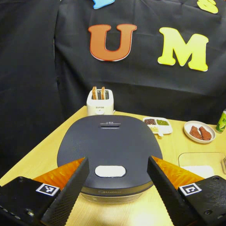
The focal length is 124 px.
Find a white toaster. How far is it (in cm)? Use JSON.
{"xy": [100, 102], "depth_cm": 52.2}
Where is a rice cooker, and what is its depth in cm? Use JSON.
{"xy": [110, 152], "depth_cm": 20.1}
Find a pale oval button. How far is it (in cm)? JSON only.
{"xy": [110, 171], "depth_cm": 16.0}
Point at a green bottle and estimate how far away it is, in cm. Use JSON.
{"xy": [224, 113], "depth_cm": 52.3}
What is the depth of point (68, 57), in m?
0.745
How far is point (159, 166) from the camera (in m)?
0.112
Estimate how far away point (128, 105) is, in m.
0.827
